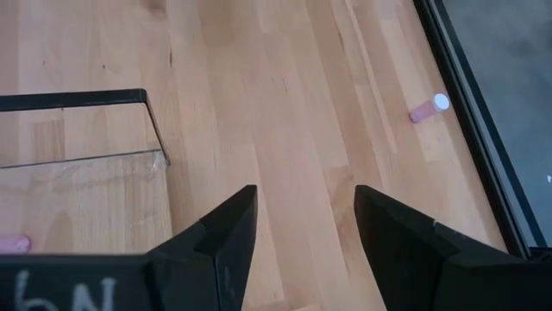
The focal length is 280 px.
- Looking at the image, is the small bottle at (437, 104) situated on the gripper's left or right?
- right
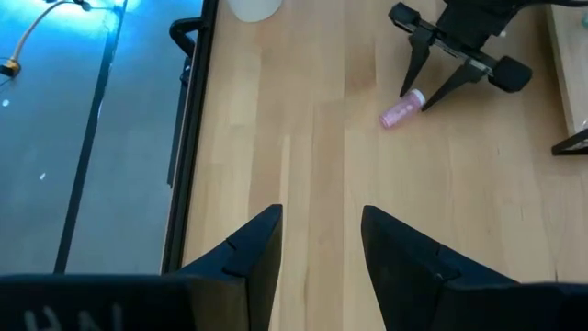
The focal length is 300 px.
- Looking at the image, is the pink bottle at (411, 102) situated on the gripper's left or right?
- right
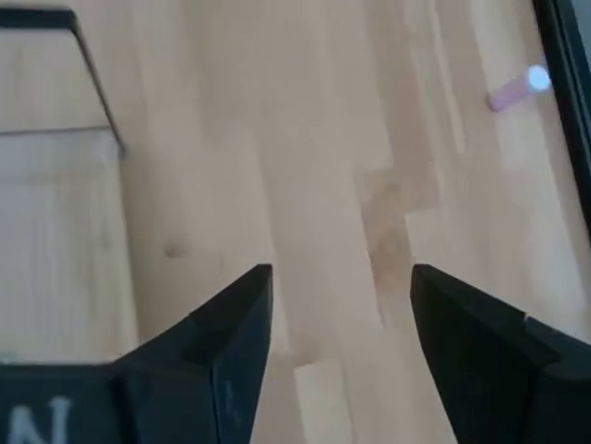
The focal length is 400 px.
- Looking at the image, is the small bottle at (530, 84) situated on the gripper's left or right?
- right
